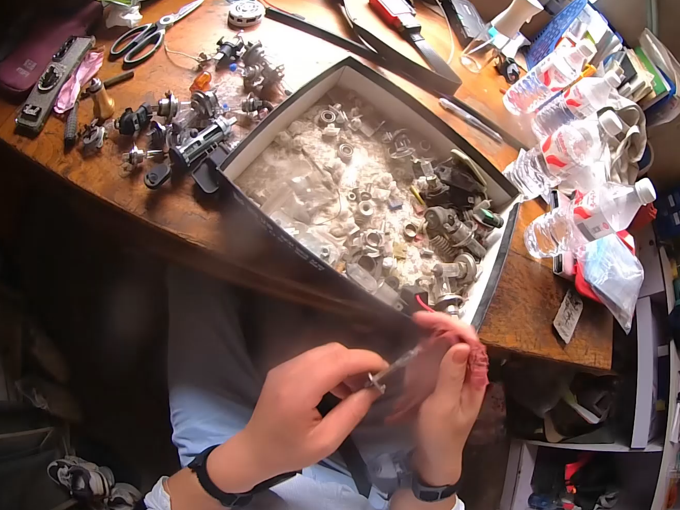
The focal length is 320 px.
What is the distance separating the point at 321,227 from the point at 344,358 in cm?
17.2

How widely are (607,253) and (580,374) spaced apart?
966 mm

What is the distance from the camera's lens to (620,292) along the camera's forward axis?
1.354 ft

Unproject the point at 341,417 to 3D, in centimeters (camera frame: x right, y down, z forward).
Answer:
(-0.3, 11.7, 20.9)

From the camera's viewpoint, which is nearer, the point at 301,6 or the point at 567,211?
the point at 567,211

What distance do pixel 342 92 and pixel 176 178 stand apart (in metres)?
0.25

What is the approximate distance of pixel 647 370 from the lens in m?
0.68

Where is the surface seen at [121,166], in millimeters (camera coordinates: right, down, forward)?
(-265, -98, 302)

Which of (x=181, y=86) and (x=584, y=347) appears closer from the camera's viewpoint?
(x=181, y=86)

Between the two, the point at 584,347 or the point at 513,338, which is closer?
the point at 513,338

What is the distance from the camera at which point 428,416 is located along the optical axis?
220mm

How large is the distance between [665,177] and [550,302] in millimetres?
910

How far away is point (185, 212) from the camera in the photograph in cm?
31.5

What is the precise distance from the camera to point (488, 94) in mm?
533

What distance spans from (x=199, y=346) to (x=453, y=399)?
0.42m

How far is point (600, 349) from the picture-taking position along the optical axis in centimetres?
45.5

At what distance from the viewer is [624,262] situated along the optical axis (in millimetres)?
425

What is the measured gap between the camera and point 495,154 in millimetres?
486

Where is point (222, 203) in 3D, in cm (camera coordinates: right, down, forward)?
(-13.1, -5.4, 33.1)

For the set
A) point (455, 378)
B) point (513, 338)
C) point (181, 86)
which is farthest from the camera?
point (513, 338)

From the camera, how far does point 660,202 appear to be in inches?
27.90

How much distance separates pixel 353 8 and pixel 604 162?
0.64m

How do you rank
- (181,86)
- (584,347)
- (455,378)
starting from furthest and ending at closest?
(584,347) > (181,86) > (455,378)
